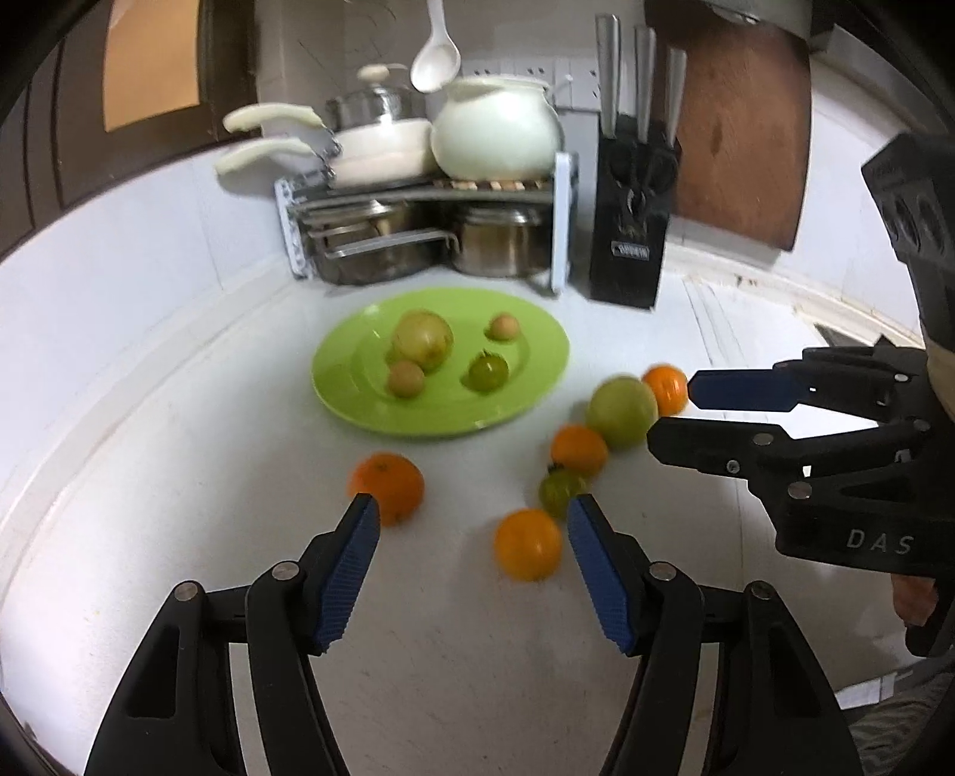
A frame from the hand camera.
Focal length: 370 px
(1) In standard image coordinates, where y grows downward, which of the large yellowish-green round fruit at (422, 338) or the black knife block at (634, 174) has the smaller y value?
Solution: the black knife block
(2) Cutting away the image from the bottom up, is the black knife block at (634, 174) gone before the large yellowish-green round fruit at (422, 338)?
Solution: no
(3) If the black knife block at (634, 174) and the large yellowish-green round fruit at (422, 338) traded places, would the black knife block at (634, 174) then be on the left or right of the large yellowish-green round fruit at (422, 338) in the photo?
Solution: left
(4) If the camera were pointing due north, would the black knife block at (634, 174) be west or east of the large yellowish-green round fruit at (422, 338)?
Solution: east
